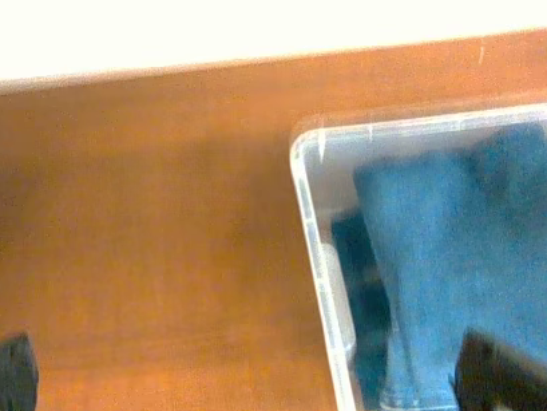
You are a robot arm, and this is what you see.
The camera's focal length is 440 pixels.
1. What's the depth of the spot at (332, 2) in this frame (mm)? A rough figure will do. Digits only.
595
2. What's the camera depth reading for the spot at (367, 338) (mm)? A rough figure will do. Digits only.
385
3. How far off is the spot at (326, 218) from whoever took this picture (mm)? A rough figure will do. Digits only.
459
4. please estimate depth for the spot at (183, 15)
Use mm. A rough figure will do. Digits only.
578
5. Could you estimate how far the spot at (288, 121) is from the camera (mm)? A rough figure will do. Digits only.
568
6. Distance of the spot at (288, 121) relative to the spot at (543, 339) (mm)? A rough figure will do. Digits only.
371
